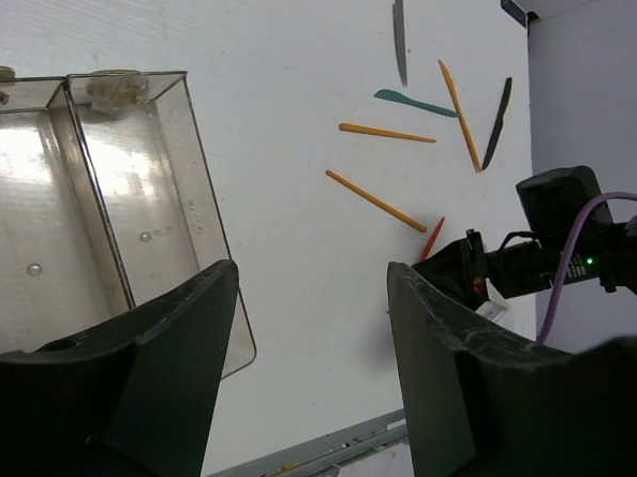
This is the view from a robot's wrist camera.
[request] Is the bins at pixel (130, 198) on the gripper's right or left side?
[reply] left
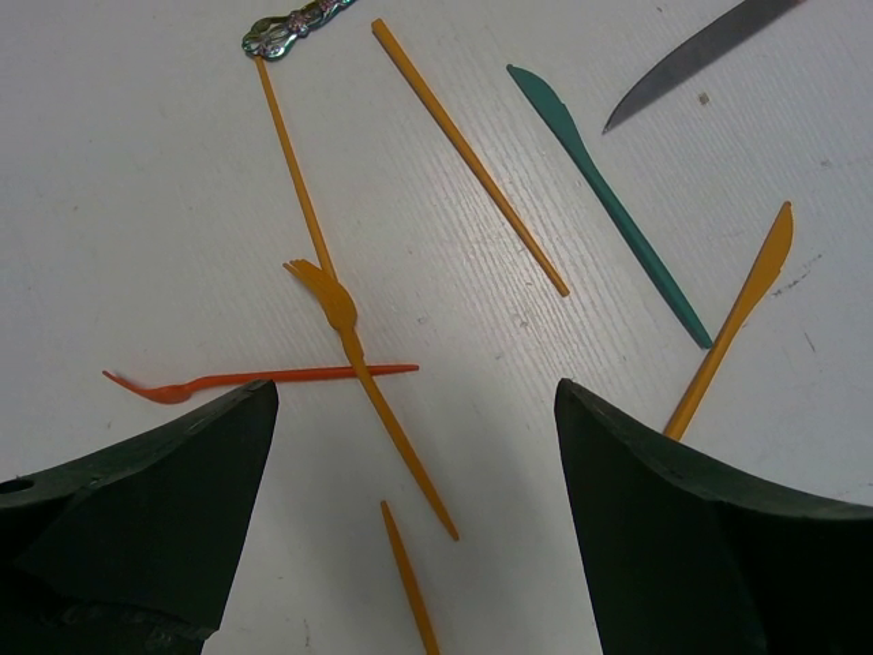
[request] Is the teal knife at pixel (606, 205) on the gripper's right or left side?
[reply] right
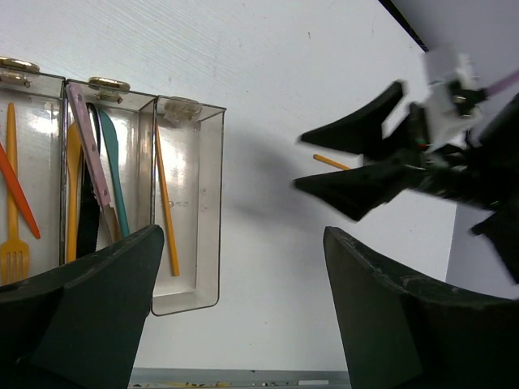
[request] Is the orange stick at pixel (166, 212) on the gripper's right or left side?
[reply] left
